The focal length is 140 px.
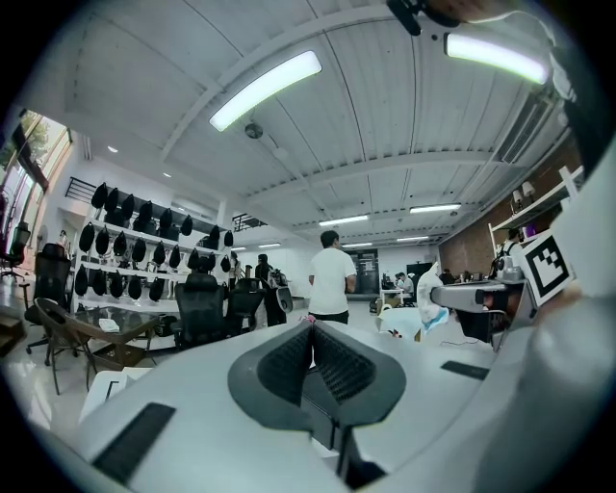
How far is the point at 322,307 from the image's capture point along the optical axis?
137.7 centimetres

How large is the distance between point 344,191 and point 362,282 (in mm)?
3522

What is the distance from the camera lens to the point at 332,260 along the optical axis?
4.828ft

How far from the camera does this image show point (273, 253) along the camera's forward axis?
549.7 cm

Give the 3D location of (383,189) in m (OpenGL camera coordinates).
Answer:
(1.539, 1.266, -2.767)

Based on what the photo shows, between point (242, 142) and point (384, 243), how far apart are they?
490.3 cm

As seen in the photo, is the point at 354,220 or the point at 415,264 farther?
the point at 415,264

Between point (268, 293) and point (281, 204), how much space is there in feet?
7.307

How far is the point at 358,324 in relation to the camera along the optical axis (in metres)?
3.248

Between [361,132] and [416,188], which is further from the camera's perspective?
[416,188]

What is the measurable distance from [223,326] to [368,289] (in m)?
4.855

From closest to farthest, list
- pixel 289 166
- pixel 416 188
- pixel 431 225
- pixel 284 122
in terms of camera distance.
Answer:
1. pixel 284 122
2. pixel 289 166
3. pixel 416 188
4. pixel 431 225

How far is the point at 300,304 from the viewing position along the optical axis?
5049 millimetres

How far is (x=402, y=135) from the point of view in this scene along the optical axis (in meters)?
1.485

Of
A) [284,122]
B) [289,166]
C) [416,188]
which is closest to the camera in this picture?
[284,122]

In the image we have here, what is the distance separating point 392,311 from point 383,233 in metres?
4.072

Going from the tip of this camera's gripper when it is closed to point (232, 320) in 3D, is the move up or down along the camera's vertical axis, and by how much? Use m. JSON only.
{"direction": "down", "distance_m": 0.752}

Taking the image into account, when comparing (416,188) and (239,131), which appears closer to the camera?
(239,131)

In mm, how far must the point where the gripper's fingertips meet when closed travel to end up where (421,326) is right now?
1310

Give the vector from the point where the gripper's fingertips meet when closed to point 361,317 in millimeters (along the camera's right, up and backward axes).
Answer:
(1420, -1875, -3656)

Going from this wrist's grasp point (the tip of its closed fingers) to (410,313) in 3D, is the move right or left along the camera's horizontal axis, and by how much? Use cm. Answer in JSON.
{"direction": "right", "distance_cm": 94.4}

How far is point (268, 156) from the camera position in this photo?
6.631ft

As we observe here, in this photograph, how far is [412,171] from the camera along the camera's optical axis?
213.3cm

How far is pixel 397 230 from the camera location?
477.0 cm

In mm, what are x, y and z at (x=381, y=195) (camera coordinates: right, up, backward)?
(1611, 1207, -3013)

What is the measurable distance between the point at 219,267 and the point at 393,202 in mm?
3927

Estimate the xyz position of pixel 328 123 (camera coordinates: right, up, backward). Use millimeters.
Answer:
(224, 1562, -1477)
